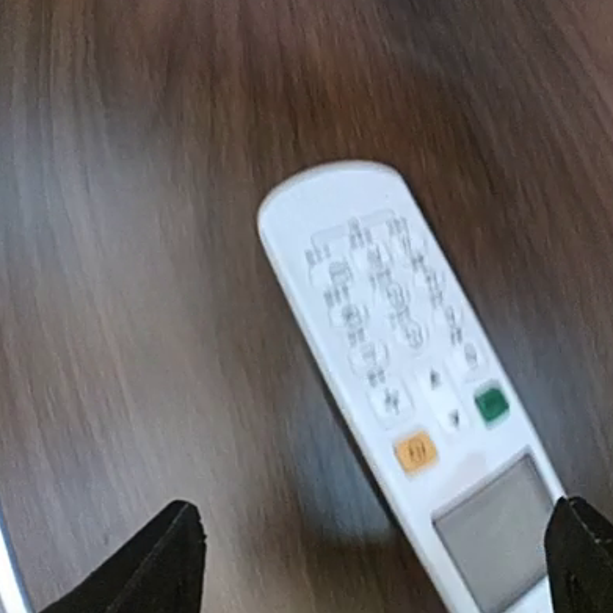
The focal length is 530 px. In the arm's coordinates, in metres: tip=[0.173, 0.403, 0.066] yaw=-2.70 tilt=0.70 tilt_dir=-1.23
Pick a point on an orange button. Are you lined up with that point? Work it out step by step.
Orange button: at (414, 452)
Going straight down, the gripper lands at: (361, 488)
Gap right in the image ~ 0.012 m
Gap up in the image ~ 0.013 m
Image right, in the arm's axes = (cos(yaw), sin(yaw)) = (cos(-2.70), sin(-2.70)) = (-0.904, -0.427)
Image up, in the arm's axes = (-sin(yaw), cos(yaw)) = (0.427, -0.904)
Move = gap right * image right + gap up * image up = 0.012 * (-0.904, -0.427) + 0.013 * (0.427, -0.904) = (-0.005, -0.017) m
Goal = tip + move = (0.173, 0.403) + (-0.005, -0.017) = (0.168, 0.386) m
Distance to move = sqrt((-0.005)**2 + (-0.017)**2) = 0.018 m
Lined up (within 0.02 m)? 0.018 < 0.02, so yes
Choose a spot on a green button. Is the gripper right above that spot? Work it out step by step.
Green button: at (491, 400)
Going straight down, the gripper lands at: (361, 488)
Gap right in the image ~ 0.034 m
Gap up in the image ~ 0.026 m
Image right, in the arm's axes = (cos(yaw), sin(yaw)) = (cos(-2.70), sin(-2.70)) = (-0.904, -0.427)
Image up, in the arm's axes = (-sin(yaw), cos(yaw)) = (0.427, -0.904)
Move = gap right * image right + gap up * image up = 0.034 * (-0.904, -0.427) + 0.026 * (0.427, -0.904) = (-0.020, -0.038) m
Goal = tip + move = (0.173, 0.403) + (-0.020, -0.038) = (0.153, 0.365) m
Distance to move = sqrt((-0.020)**2 + (-0.038)**2) = 0.043 m
Lined up (within 0.02 m)? 0.043 >= 0.02, so no
